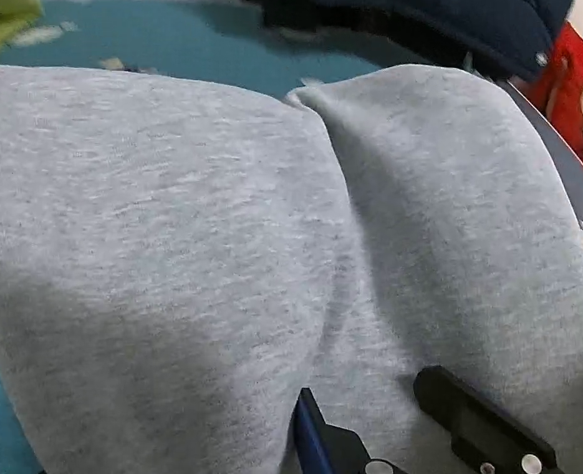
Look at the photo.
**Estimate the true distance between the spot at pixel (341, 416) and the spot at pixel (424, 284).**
Approximately 5.4 centimeters

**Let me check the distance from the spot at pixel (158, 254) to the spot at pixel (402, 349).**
Approximately 9.2 centimeters

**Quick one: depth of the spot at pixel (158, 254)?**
Approximately 9.1 centimeters

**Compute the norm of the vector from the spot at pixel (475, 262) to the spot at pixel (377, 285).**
Approximately 3.8 centimeters

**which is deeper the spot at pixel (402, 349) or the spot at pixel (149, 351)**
The spot at pixel (402, 349)

